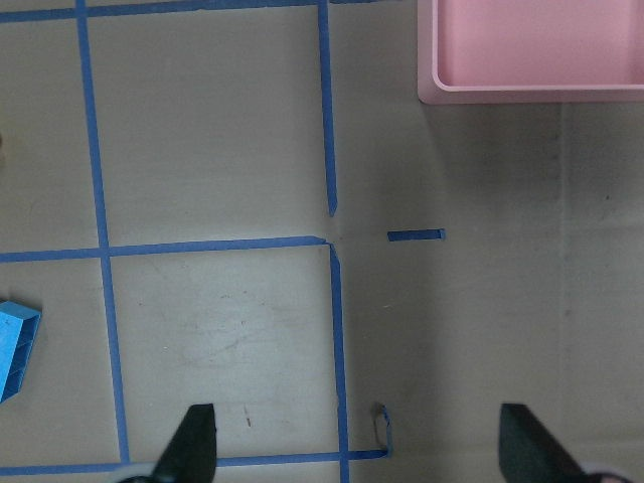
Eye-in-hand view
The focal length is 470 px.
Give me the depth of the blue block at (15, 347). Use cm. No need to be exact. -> approximately 47 centimeters
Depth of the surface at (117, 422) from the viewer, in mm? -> approximately 509 millimeters
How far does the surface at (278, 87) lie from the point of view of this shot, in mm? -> approximately 471 millimeters
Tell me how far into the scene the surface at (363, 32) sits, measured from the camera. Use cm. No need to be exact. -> approximately 47 centimeters
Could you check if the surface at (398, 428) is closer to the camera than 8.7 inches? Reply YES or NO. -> NO
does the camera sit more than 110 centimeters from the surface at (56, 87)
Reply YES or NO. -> NO
